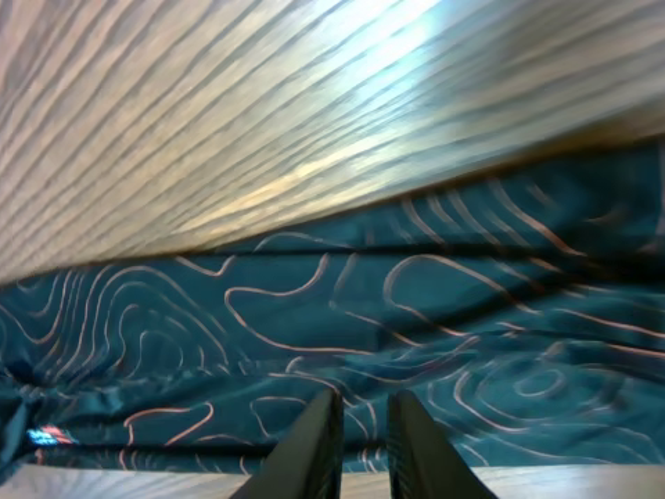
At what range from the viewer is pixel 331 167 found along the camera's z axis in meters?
0.192

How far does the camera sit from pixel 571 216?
16.3 centimetres

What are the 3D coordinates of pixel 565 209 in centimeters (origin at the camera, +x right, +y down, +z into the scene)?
(8.8, -1.5, 16.3)

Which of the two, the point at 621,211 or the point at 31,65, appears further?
the point at 31,65

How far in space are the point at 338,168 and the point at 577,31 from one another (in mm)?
100

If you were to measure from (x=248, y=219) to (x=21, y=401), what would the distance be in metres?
0.303

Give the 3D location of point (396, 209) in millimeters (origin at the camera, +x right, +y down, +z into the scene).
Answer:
(28, -17, 191)

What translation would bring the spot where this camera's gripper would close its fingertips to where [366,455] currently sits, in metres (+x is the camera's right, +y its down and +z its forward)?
(0.016, 0.098, 0.193)

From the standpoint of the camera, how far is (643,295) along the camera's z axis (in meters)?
0.156

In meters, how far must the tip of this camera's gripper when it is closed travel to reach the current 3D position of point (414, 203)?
0.110

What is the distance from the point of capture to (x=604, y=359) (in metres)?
0.182

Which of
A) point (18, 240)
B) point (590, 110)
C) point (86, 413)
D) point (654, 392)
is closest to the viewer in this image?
point (590, 110)

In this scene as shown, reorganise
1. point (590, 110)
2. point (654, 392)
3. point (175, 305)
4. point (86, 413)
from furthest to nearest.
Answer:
point (86, 413)
point (175, 305)
point (654, 392)
point (590, 110)

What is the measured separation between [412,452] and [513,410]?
0.197 m

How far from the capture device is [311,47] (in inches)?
6.64

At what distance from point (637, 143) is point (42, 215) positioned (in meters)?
0.293

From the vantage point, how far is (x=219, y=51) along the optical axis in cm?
18.0

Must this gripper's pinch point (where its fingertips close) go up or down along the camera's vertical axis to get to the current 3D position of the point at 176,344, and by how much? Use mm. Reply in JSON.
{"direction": "down", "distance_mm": 22}

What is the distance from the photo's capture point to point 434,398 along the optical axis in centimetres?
24.6

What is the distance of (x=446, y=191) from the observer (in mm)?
181

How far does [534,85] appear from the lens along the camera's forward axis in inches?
5.97

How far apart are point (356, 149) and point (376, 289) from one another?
0.206ft

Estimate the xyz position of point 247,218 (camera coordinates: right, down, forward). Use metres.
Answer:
(-0.041, -0.015, 0.221)

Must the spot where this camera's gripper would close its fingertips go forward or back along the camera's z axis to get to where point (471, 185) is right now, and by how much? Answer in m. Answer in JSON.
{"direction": "forward", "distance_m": 0.081}

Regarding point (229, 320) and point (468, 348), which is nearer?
point (468, 348)

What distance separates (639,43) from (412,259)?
0.109 metres
